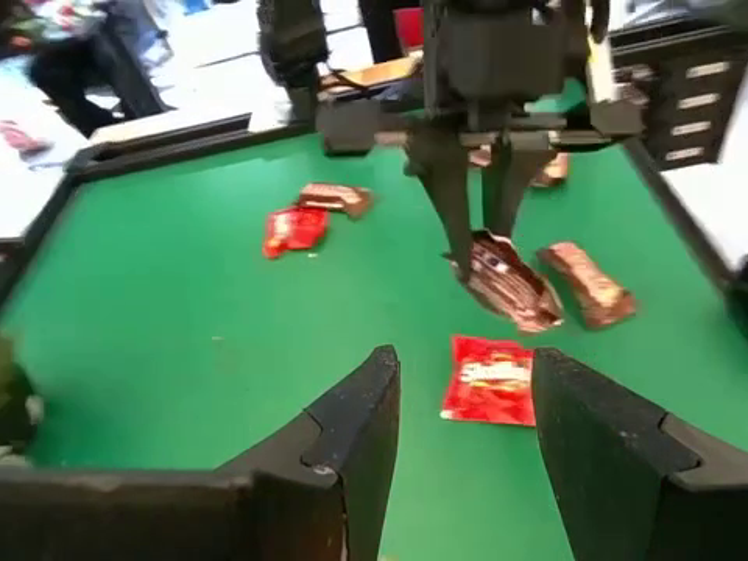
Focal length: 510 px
For the crinkled red packet near (296, 225), the stationary target, which direction must the bright red candy packet near (486, 398) be moved horizontally in the image?
[1] left
[2] right
Answer:
[1] left
Does the crinkled red packet near (296, 225) have a width above 20 centimetres?
[1] No
[2] Yes
Answer:
[1] No
Which way, closer to the camera or farther from it, must the crinkled red packet near (296, 225) be carried to arrive at the bright red candy packet near (486, 398)?
[1] closer
[2] farther
Answer:
[1] closer
In the camera image, is the bright red candy packet near (486, 398) up or down from the crinkled red packet near (296, 225)?
[1] down
[2] up
Answer:
[1] down
